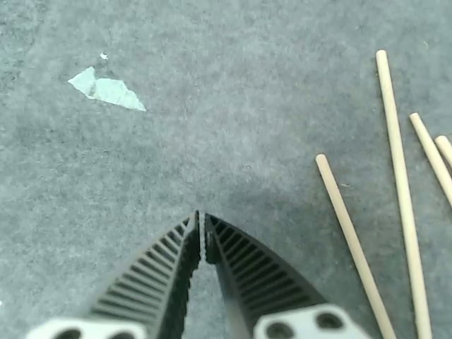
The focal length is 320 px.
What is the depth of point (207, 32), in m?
0.171
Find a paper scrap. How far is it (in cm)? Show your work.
Position in the image: (106, 90)
Endpoints: (76, 75), (144, 108)
Size in pixels = √((144 - 76)² + (108 - 75)²) = 76 px
True size ≈ 3.9 cm
Distance = focal length × true size / size in pixels = 320 × 3.9 / 76 = 16.4 cm
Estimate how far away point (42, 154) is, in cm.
15.8
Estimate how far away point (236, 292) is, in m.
0.088
